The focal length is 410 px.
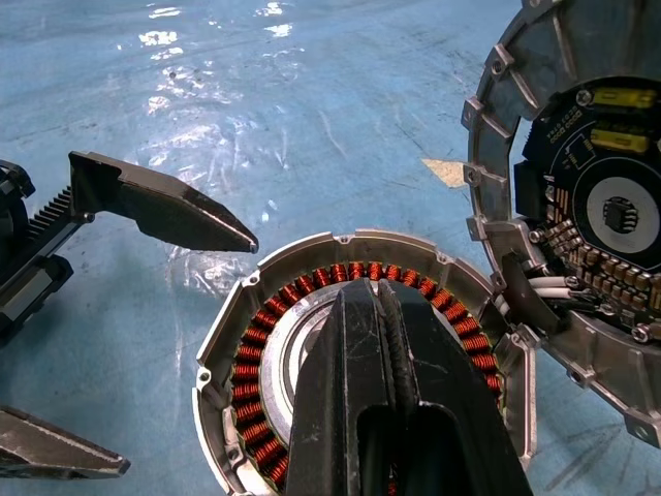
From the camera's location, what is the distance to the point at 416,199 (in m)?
0.201

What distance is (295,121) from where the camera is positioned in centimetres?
24.6

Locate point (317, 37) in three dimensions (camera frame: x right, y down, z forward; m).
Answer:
(-0.006, -0.164, 0.313)

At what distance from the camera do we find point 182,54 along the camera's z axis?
30.2 cm

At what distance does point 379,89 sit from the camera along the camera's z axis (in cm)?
26.6

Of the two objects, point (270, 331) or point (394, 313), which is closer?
point (394, 313)

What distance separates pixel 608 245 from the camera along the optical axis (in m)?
0.083

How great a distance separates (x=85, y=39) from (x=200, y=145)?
188 millimetres

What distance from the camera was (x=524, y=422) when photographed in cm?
10.5

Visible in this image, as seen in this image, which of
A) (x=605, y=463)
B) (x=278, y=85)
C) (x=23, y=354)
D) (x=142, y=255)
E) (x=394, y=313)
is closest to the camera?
(x=394, y=313)

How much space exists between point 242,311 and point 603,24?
0.111 metres

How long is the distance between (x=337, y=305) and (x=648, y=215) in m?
0.061

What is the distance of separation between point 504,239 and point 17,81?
34.4cm

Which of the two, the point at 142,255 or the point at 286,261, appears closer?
the point at 286,261

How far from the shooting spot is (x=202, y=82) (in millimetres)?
275

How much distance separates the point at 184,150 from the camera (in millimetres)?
230

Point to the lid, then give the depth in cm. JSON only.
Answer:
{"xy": [579, 195], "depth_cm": 8.6}

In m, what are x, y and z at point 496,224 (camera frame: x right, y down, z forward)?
(0.046, -0.007, 0.110)
